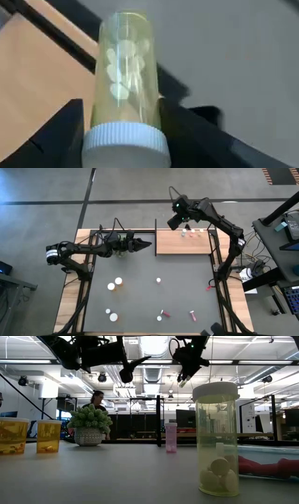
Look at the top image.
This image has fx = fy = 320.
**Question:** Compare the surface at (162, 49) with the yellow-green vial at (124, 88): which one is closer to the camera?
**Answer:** the yellow-green vial at (124, 88)

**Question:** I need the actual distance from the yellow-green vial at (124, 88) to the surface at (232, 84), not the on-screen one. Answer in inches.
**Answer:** 54.4 inches

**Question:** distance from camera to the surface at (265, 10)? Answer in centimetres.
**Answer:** 157.7 centimetres

